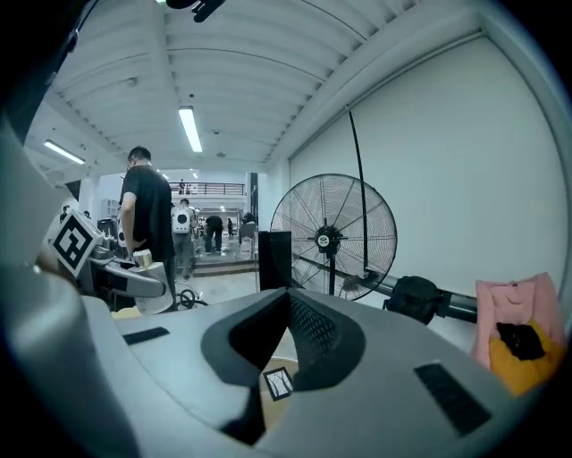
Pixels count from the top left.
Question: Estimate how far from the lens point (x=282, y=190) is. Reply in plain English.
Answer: The range from the camera to point (x=282, y=190) is 291 centimetres.

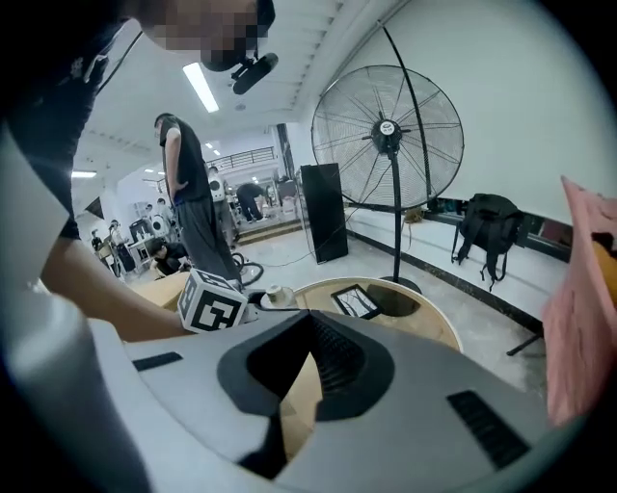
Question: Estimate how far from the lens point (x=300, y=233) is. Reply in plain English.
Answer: The range from the camera to point (x=300, y=233) is 294 centimetres.

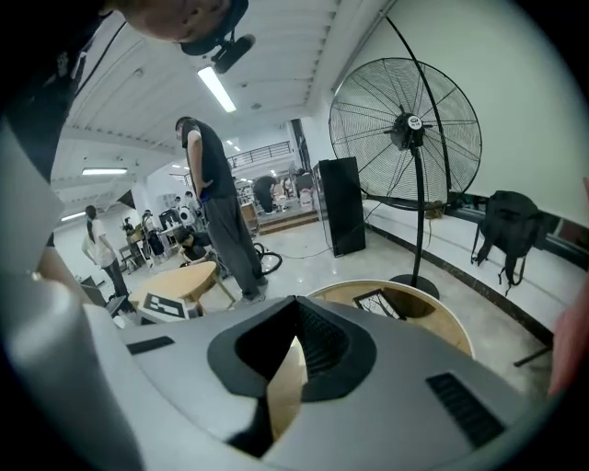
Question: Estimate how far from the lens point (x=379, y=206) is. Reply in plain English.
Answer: The range from the camera to point (x=379, y=206) is 169 centimetres.

